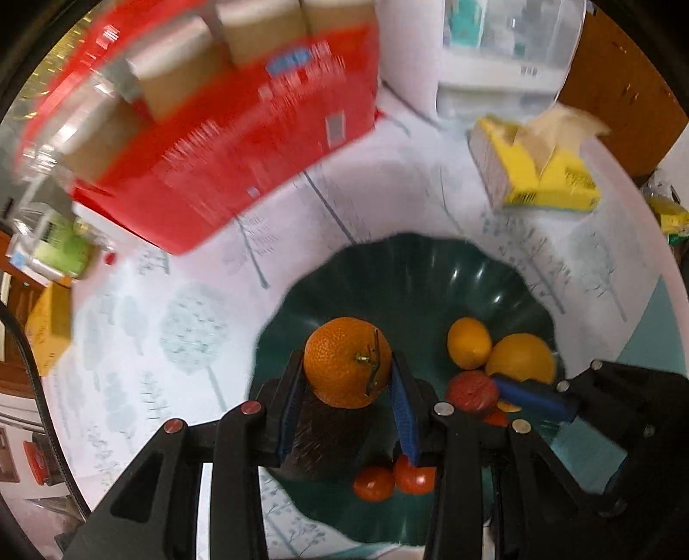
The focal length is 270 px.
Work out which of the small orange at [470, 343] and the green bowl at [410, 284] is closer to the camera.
small orange
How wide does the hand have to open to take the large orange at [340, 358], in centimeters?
3.7
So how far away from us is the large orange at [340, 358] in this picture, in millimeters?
101
